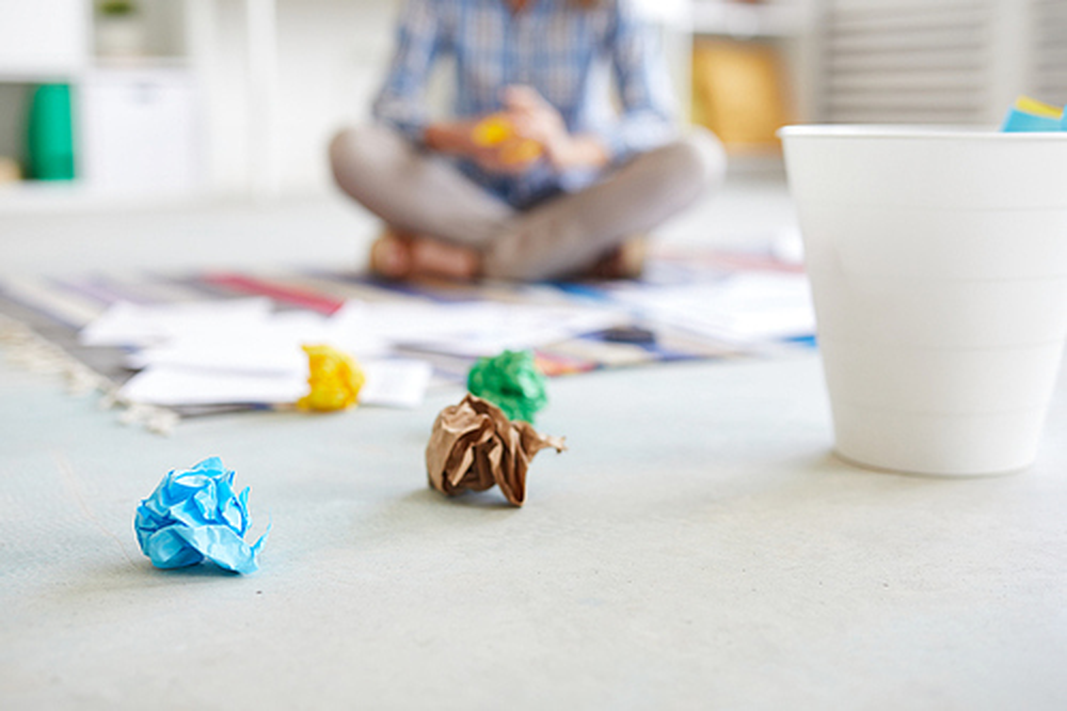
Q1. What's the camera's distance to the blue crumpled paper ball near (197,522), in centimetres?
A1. about 117.6 centimetres

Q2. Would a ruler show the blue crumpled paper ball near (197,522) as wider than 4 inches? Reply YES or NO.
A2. NO

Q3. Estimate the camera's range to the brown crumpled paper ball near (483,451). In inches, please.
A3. about 51.2 inches

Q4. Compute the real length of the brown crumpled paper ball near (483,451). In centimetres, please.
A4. about 9.6 centimetres

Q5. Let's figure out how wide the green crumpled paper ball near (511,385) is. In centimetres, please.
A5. about 6.5 centimetres

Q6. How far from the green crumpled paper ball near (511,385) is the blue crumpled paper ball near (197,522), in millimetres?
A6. about 354 millimetres

